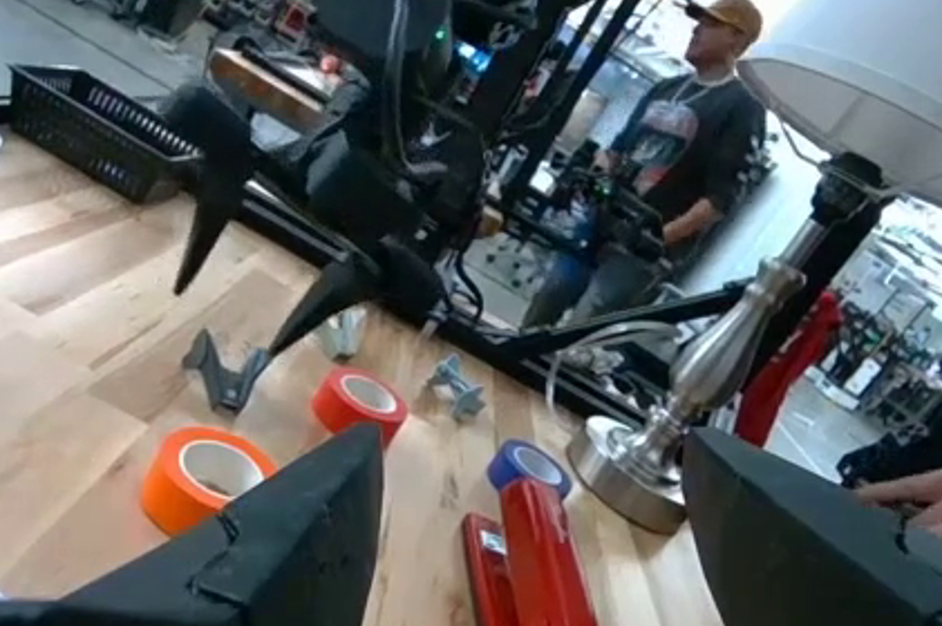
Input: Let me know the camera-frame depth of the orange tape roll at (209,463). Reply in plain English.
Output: It's about 36.5 cm away.
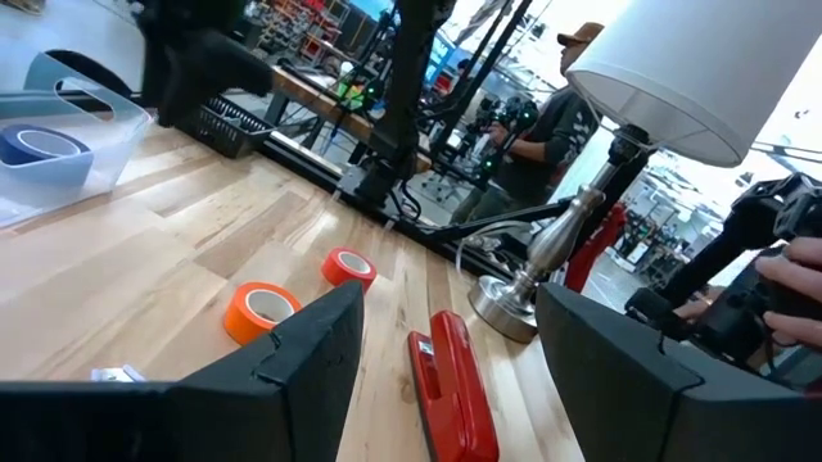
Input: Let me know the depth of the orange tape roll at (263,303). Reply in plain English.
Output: It's about 36.5 cm away.
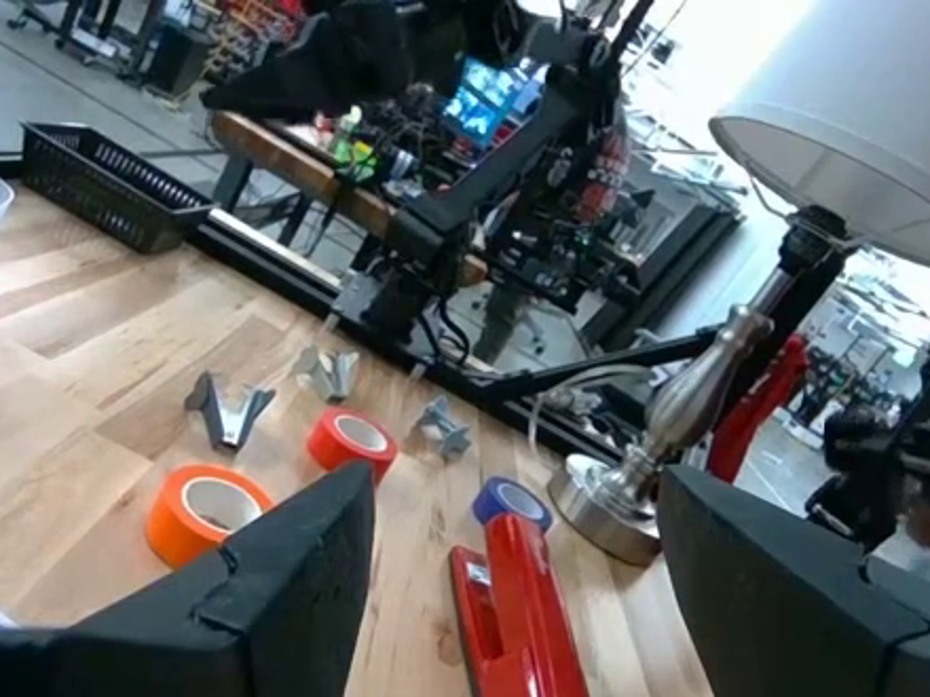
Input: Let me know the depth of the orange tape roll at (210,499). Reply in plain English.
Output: It's about 36.4 cm away.
